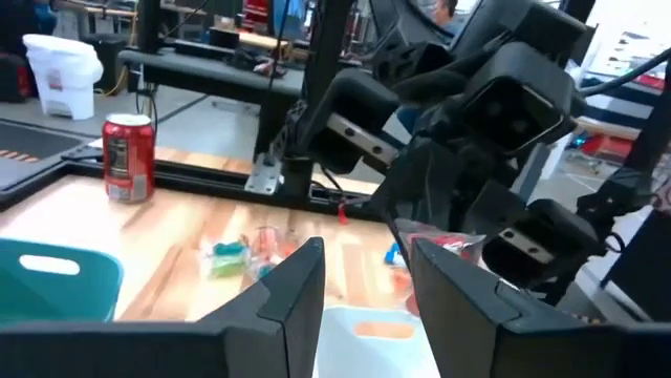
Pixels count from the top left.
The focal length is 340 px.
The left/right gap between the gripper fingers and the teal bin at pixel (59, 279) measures 25.5 centimeters to the left.
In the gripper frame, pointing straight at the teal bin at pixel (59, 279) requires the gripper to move down.
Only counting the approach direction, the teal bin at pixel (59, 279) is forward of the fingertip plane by 15.2 centimeters.
